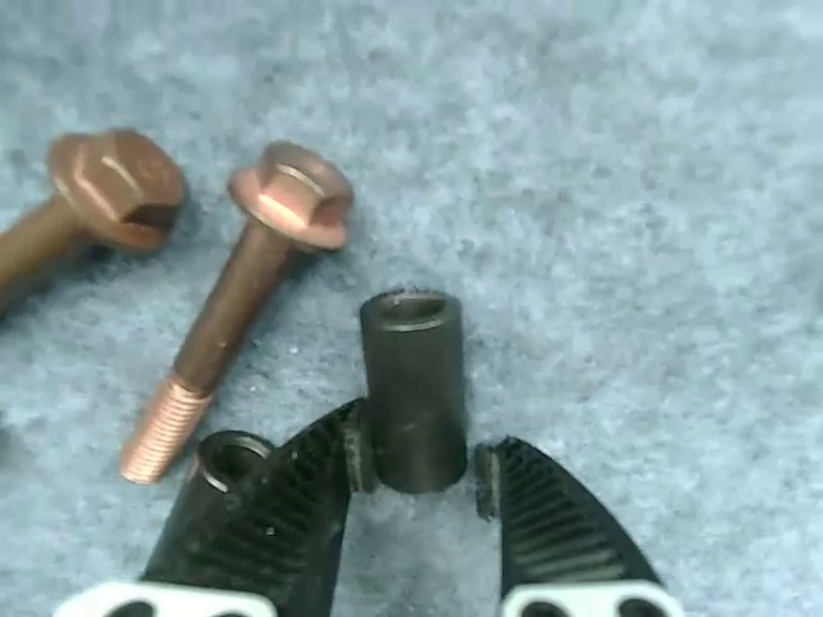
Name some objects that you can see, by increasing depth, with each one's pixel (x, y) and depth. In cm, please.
1. copper flange bolt: [293, 198], 8.3 cm
2. copper flange bolt: [116, 189], 8.4 cm

